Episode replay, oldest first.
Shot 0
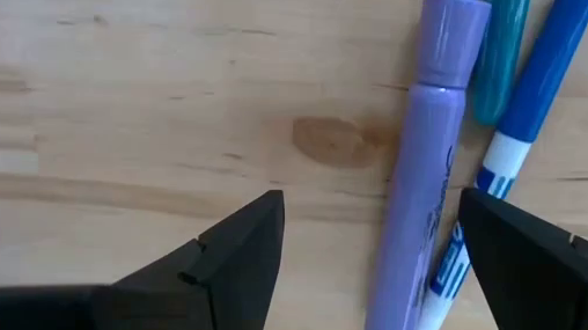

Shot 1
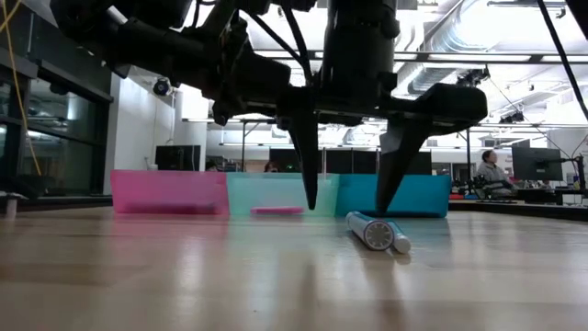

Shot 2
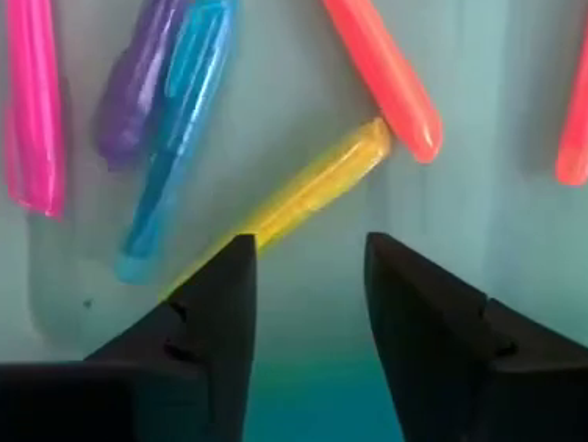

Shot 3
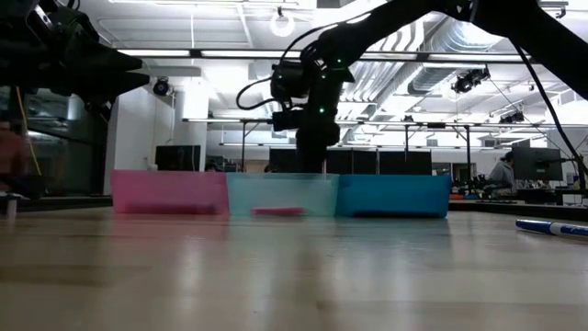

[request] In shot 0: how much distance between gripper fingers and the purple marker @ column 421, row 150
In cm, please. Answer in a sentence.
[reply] Measured from the fingertips, the purple marker @ column 421, row 150 is 2.0 cm away.
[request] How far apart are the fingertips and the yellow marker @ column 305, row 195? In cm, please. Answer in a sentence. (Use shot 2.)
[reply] The Euclidean distance from the gripper fingertips to the yellow marker @ column 305, row 195 is 4.6 cm.
